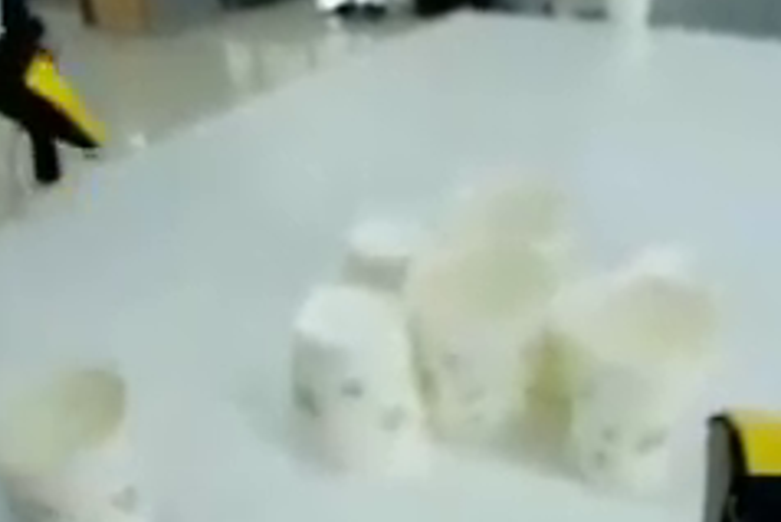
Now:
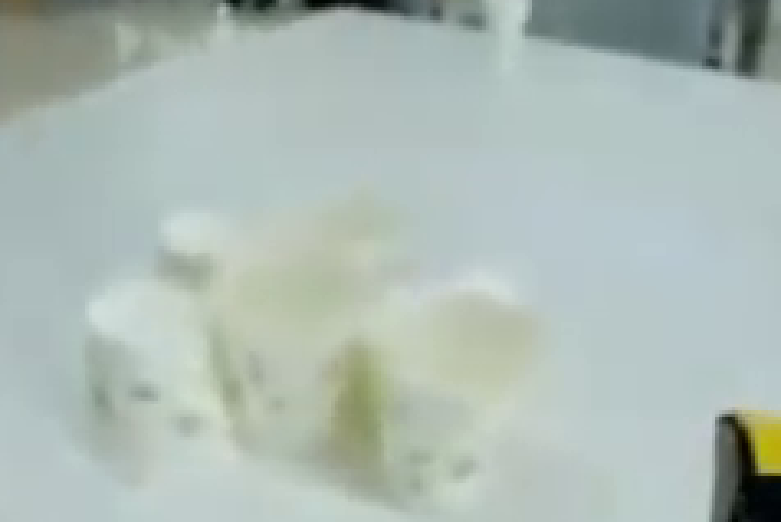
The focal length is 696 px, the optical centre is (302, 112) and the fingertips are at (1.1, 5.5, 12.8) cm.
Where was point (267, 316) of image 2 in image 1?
[460, 311]
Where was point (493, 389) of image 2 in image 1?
[679, 367]
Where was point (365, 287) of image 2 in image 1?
[549, 277]
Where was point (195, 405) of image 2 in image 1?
[399, 400]
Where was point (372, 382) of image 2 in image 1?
[561, 368]
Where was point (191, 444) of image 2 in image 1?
[396, 438]
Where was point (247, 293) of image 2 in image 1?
[439, 290]
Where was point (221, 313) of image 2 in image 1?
[418, 311]
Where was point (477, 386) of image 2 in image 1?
[663, 365]
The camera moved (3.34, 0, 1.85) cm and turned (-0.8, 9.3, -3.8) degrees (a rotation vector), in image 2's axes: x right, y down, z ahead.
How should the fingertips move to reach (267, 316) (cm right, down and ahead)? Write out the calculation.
Match in image 1: (460, 311)
Lens distortion: too large to triangulate
Depth ≈ 29.4 cm
Right of the camera ≈ -1.5 cm
Down from the camera ≈ 8.9 cm
Offset = (right, down, depth) − fingertips = (-1.5, 8.9, 29.4) − (1.1, 5.5, 12.8) = (-2.6, 3.4, 16.6) cm
Between the fingers? no
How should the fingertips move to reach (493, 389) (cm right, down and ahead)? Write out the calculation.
Match in image 1: (679, 367)
Lens distortion: too large to triangulate
Depth ≈ 24.9 cm
Right of the camera ≈ 7.5 cm
Down from the camera ≈ 10.8 cm
Offset = (right, down, depth) − fingertips = (7.5, 10.8, 24.9) − (1.1, 5.5, 12.8) = (6.4, 5.3, 12.1) cm
Between the fingers? no
